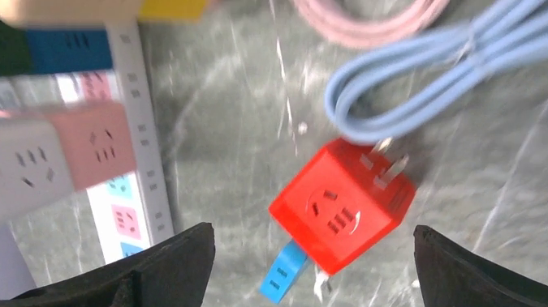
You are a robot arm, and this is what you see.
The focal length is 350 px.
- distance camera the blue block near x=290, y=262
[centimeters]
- The camera is 22.1 centimeters from the blue block near x=290, y=262.
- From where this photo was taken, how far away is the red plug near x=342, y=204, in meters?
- Its depth is about 0.195 meters.
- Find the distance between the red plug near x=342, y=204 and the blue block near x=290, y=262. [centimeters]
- It comes to 5.6 centimeters.
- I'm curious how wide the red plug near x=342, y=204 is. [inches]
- 3.0 inches
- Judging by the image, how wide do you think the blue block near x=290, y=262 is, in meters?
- 0.018 meters or so.
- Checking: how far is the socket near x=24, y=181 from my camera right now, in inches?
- Depth: 8.4 inches.
